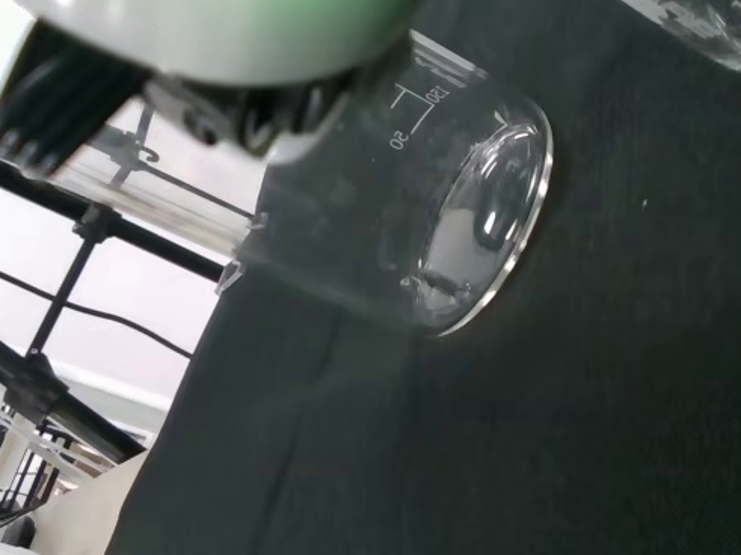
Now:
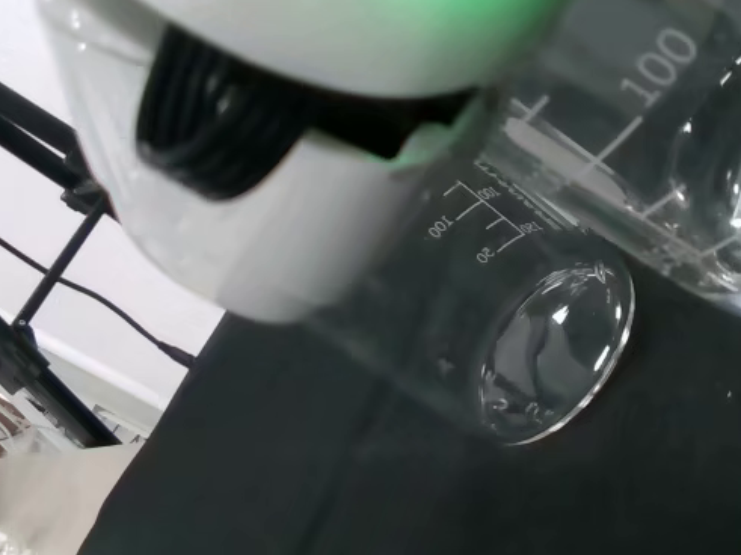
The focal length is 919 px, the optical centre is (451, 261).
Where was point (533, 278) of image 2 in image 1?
[455, 157]
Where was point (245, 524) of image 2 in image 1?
[230, 493]
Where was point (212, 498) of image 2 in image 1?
[205, 477]
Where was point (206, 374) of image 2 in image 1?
[203, 361]
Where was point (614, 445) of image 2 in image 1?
[538, 299]
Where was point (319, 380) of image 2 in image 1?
[289, 334]
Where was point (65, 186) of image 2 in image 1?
[75, 218]
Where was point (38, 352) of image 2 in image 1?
[56, 378]
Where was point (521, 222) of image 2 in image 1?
[427, 90]
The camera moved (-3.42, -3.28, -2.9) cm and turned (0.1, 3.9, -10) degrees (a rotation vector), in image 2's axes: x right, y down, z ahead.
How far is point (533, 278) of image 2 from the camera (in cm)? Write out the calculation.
Match in image 1: (455, 157)
Lens distortion: small
With the camera's turn undone = (455, 157) rotated by (-0.1, -3.9, 10) degrees = (411, 155)
Shift in y = 155 − 278 = -123 px
Pixels from centre = 155 − 261 = -106 px
Depth = (focal length × move down − pixels from centre × move ahead) / shift = (919 × (-3.28) − (-106) × (-2.9)) / (-123) = (-3014.32 − 307.4) / (-123) = -3321.72 / (-123) = 27.0 cm
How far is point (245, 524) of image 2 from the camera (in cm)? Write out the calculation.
Match in image 1: (230, 493)
Lens distortion: small
With the camera's turn undone = (230, 493) rotated by (-0.1, -3.9, 10) degrees = (125, 451)
Shift in x = 125 − 245 = -120 px
Pixels from centre = 125 − 451 = -326 px
Depth = (focal length × move right − pixels from centre × move ahead) / shift = (919 × (-3.42) − (-326) × (-2.9)) / (-120) = (-3142.98 − 945.4) / (-120) = -4088.38 / (-120) = 34.1 cm
